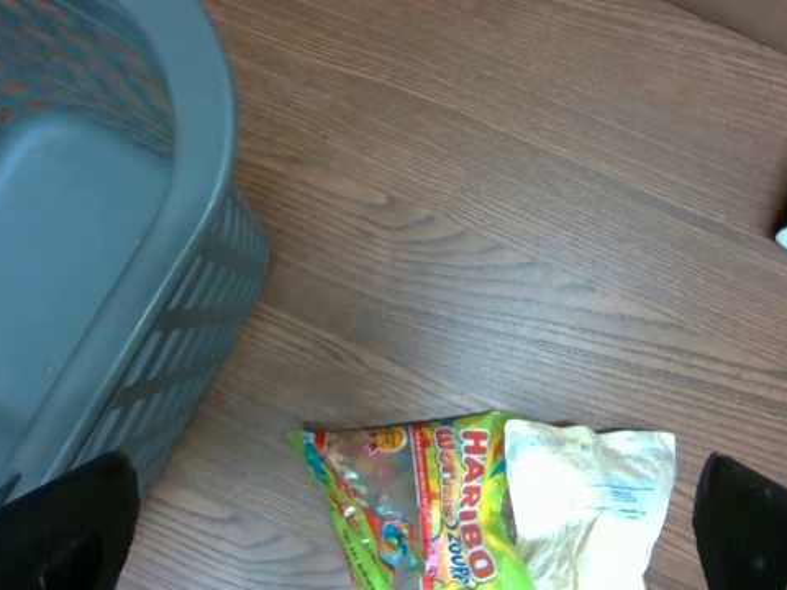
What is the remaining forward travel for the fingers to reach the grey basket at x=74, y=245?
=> 0.336 m
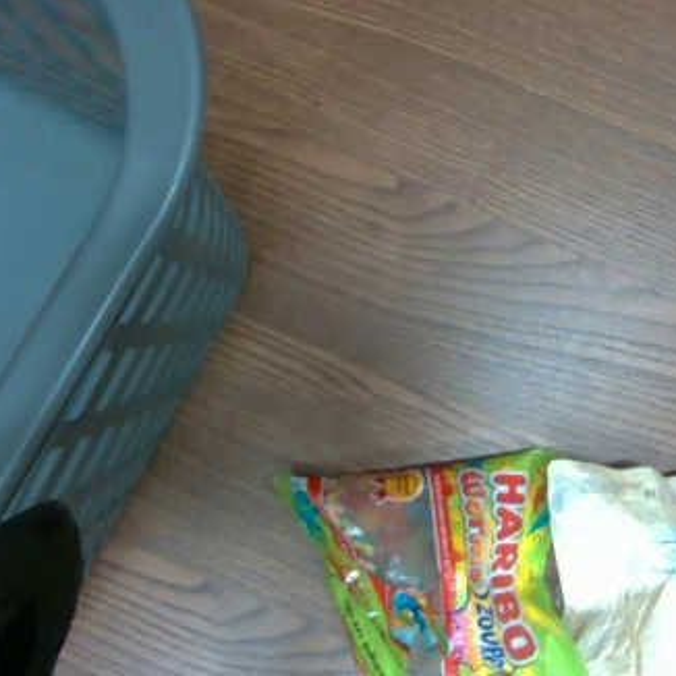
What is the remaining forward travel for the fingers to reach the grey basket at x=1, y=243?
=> 0.335 m
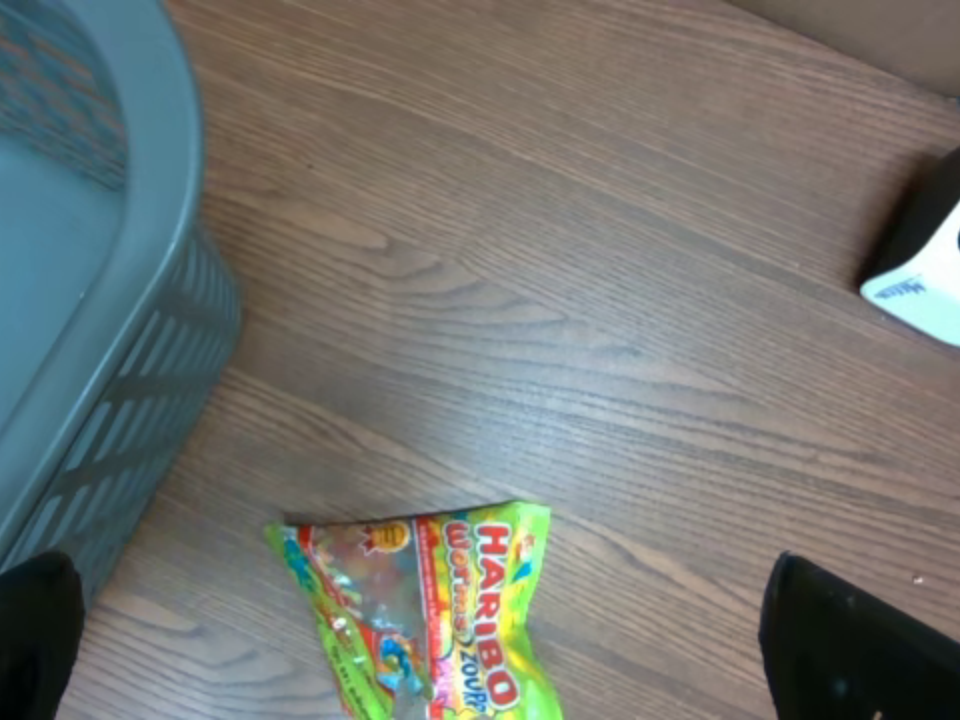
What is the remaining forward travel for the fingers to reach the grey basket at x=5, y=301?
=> 0.334 m
